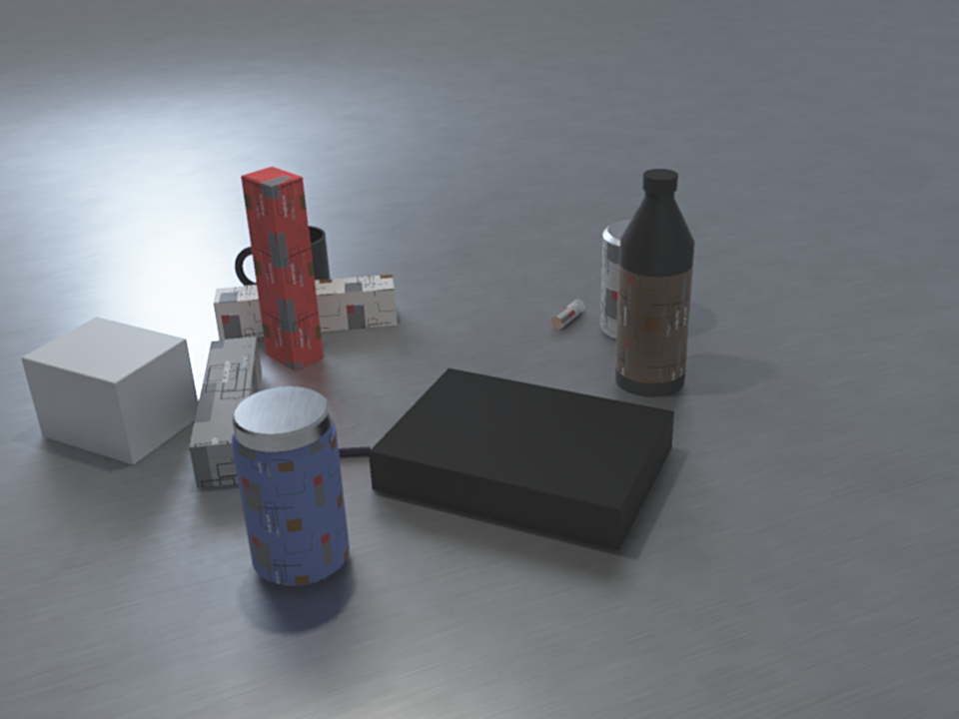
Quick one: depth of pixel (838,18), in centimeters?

246.7 centimeters from the camera.

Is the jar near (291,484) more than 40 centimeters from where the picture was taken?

Yes

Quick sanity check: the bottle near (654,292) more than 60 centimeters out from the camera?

Yes

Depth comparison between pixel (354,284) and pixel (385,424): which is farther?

Pixel (354,284) is more distant.

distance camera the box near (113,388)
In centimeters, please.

It's roughly 87.0 centimeters from the lens.

